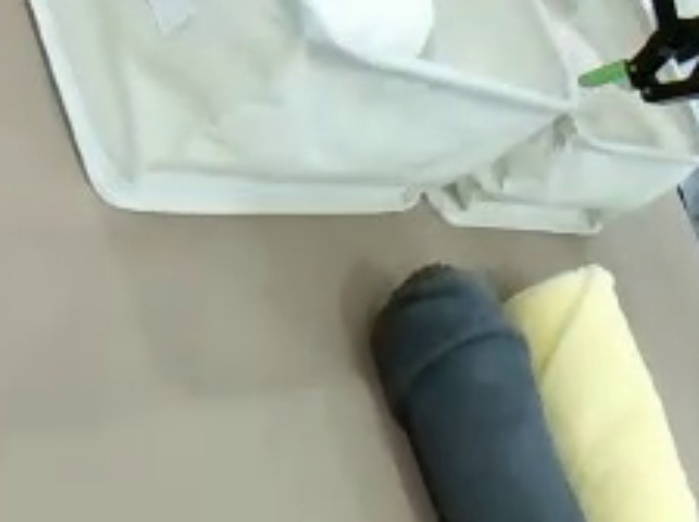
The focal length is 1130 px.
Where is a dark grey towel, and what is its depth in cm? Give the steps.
Position in the image: (458, 377)
Edges: (424, 478), (547, 435)
Apparent size = √((547 - 424)² + (478 - 435)²) = 130 px
True size ≈ 6.9 cm
Depth = focal length · true size / apparent size = 1130 · 6.9 / 130 = 60.0 cm
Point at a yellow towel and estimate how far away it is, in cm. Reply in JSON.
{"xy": [601, 402], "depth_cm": 69.2}
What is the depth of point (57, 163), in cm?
49.8
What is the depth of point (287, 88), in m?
0.46
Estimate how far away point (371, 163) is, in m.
0.57
